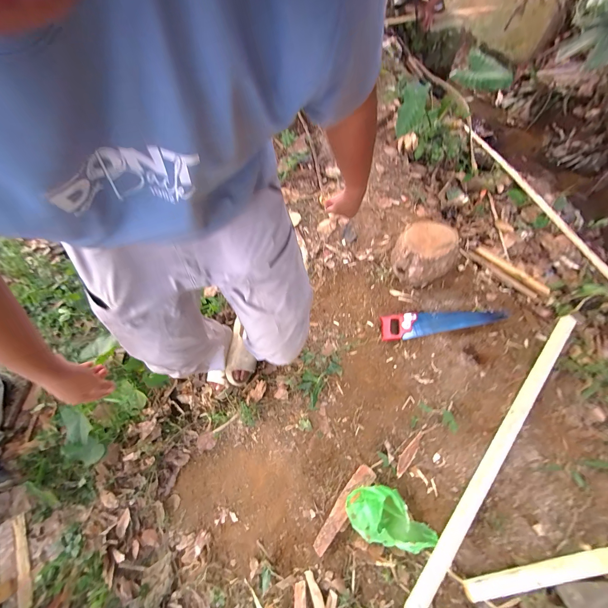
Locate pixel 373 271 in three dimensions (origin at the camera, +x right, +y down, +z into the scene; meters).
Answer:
(0.288, -0.133, 1.119)

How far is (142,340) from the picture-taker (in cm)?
57.8

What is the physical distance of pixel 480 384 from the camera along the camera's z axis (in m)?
0.850

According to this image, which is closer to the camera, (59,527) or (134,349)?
(134,349)

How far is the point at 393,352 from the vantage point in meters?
0.934

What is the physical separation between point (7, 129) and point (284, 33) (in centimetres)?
19.1

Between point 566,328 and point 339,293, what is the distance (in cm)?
75.9

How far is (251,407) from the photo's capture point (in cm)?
97.3

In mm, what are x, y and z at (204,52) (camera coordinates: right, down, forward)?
(-67, -170, 183)

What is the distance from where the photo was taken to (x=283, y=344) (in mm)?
623

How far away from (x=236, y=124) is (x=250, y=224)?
26.8 centimetres

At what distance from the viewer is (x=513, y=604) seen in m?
0.620

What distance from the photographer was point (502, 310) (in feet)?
3.284

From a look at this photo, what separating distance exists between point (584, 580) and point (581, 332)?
35.47 inches

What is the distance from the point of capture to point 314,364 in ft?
3.351

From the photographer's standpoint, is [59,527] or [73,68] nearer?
[73,68]

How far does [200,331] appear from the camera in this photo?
2.223 ft

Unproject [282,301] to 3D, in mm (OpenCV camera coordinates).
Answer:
(-44, -5, 569)

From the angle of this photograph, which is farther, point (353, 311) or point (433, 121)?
point (433, 121)

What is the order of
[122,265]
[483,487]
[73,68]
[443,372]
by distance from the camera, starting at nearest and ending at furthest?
1. [73,68]
2. [122,265]
3. [483,487]
4. [443,372]

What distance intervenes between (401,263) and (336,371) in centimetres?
46.3

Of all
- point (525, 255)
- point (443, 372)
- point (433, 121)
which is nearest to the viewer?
point (443, 372)

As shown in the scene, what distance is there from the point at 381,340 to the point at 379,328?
4.6cm
